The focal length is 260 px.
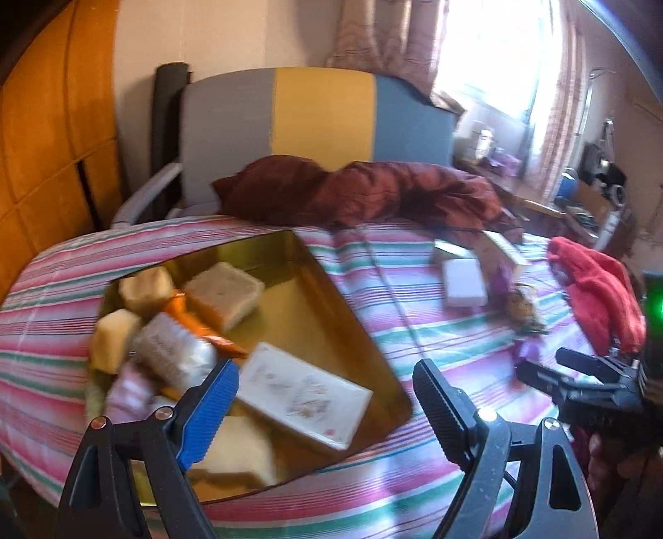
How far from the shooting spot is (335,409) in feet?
0.553

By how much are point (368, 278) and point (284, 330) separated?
0.468 ft

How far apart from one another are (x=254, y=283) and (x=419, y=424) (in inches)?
8.79

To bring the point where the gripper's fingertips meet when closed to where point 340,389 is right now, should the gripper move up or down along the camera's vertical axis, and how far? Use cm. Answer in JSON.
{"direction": "down", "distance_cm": 3.9}

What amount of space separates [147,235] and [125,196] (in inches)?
40.07

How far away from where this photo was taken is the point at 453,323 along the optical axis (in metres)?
0.311

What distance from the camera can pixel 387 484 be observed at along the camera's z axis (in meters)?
0.172

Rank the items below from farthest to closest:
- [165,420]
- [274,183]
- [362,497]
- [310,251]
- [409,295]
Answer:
1. [274,183]
2. [409,295]
3. [310,251]
4. [362,497]
5. [165,420]

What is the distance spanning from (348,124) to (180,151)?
660 millimetres

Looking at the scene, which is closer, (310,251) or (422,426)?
(422,426)

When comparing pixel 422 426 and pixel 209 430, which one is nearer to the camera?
pixel 209 430

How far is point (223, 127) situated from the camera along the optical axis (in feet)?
2.480

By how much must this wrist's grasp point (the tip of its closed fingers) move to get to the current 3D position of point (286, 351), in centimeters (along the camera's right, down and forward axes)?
(-4.1, 3.0, 13.5)

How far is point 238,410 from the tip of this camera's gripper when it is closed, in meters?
0.092

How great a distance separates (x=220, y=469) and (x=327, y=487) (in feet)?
0.324

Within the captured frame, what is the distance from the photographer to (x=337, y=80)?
0.713 metres

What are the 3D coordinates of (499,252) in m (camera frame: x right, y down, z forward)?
(0.294, -0.064, 0.357)

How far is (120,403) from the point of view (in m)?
0.156

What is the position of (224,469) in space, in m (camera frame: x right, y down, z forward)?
(-0.063, 0.111, 0.121)

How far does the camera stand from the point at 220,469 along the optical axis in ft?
0.389

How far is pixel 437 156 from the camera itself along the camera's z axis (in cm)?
90.1

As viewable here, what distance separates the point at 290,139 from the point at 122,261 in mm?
720

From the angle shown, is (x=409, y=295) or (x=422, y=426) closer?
(x=422, y=426)

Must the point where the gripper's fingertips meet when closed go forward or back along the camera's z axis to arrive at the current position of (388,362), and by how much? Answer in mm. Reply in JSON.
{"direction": "forward", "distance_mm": 68}

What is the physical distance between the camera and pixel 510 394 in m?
0.232

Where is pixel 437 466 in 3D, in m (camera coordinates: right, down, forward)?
(0.104, 0.163, 0.178)

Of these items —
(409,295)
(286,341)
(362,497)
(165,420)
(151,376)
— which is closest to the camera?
(165,420)
